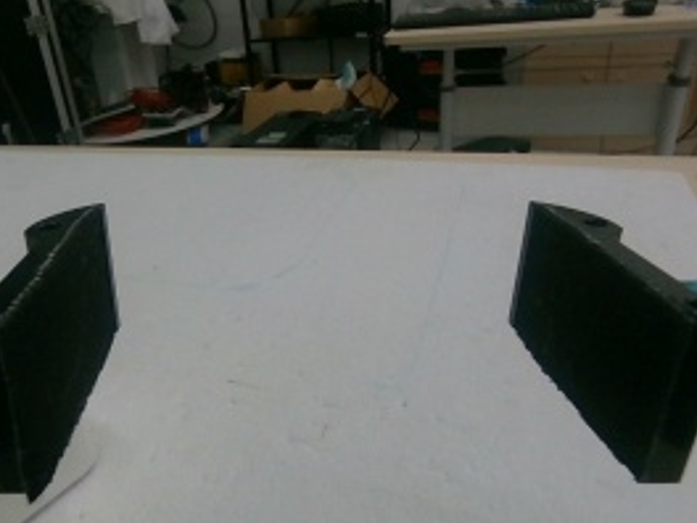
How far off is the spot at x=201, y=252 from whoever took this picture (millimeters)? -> Looks like 316 mm.
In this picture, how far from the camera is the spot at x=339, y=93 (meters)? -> Close to 2.507 m.
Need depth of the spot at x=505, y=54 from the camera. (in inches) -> 101.0 in, roughly.
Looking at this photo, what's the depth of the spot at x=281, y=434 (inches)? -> 7.5 in from the camera.
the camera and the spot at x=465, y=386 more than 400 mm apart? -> Nope.
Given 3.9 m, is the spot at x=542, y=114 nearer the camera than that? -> Yep.
